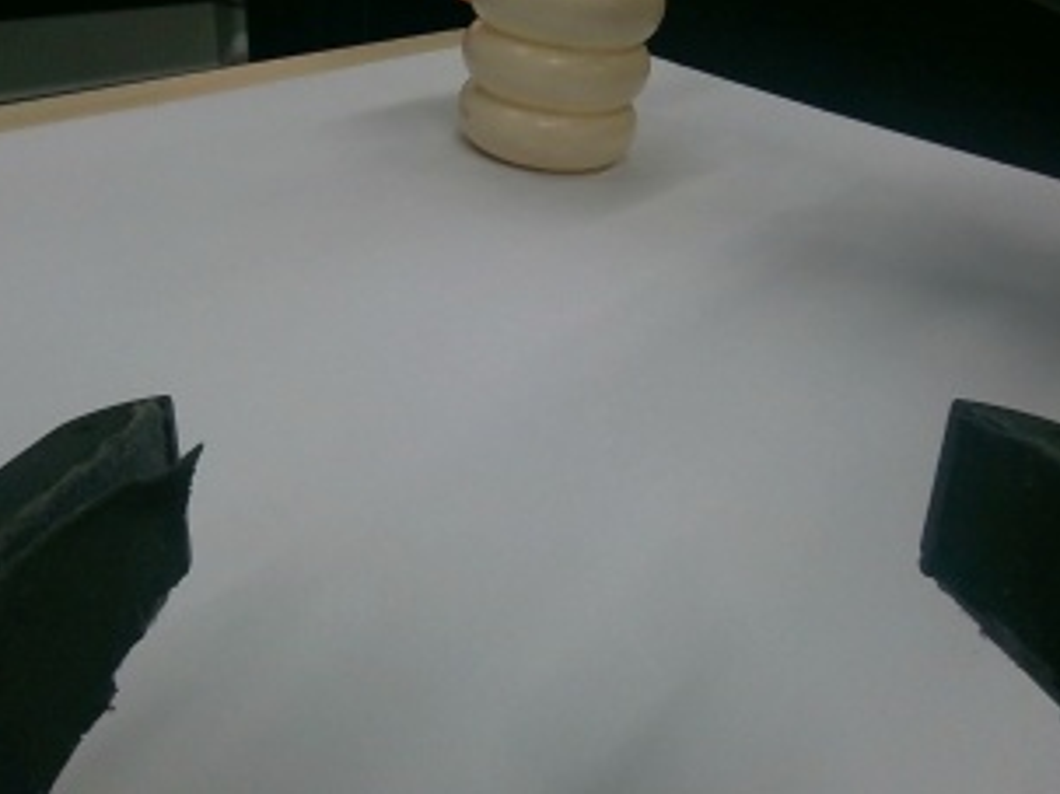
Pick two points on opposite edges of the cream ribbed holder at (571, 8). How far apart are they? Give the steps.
Actual size ≈ 9.5 cm
Opposite edges: (468, 59), (650, 65)
Apparent size = √((650 − 468)² + (65 − 59)²) = 182 px
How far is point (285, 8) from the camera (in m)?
1.738
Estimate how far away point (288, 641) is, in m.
0.178
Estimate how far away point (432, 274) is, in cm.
31.7
